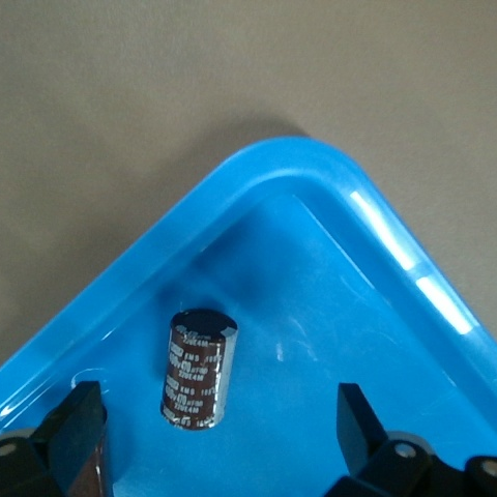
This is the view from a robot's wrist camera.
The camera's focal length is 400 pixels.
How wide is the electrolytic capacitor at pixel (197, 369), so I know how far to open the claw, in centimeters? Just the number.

2.7

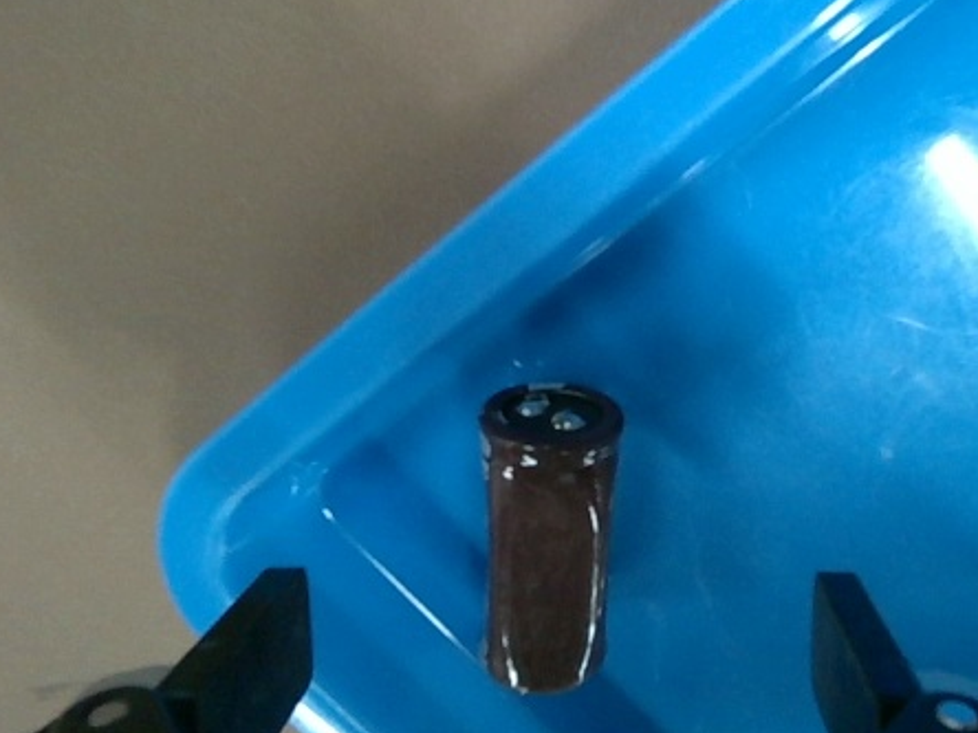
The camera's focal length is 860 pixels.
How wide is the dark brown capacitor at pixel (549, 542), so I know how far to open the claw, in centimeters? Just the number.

2.3

